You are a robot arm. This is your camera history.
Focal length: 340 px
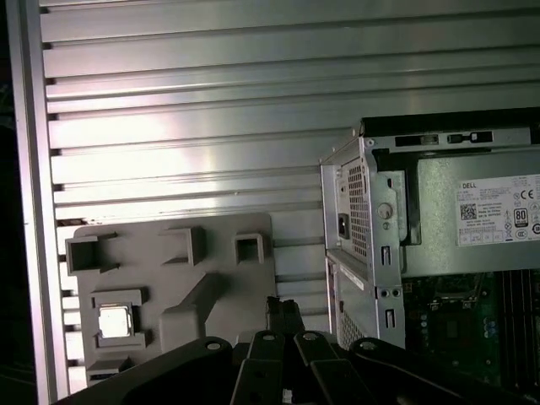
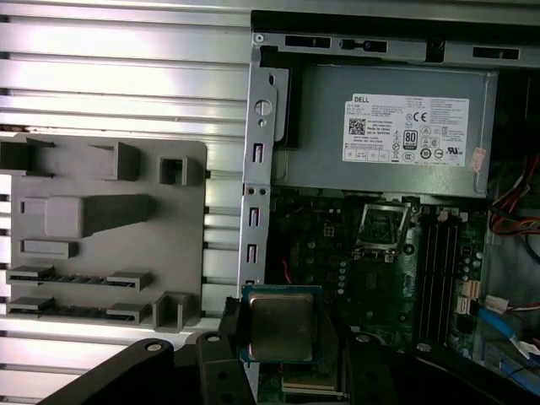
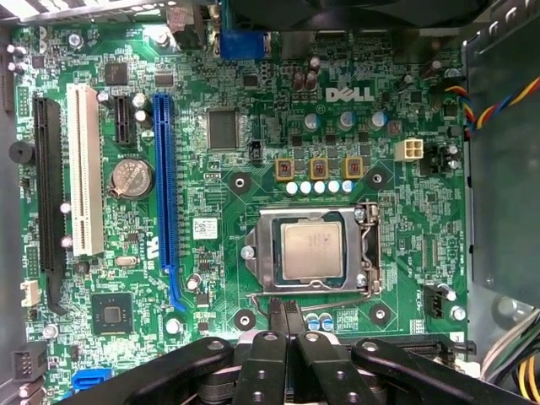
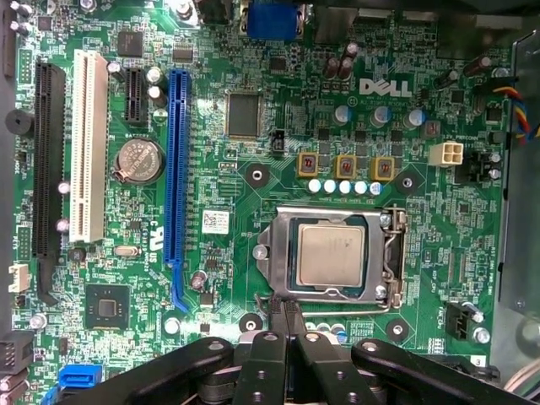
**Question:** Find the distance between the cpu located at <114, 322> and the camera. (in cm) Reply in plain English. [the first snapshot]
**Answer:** I'd say 35.4cm.

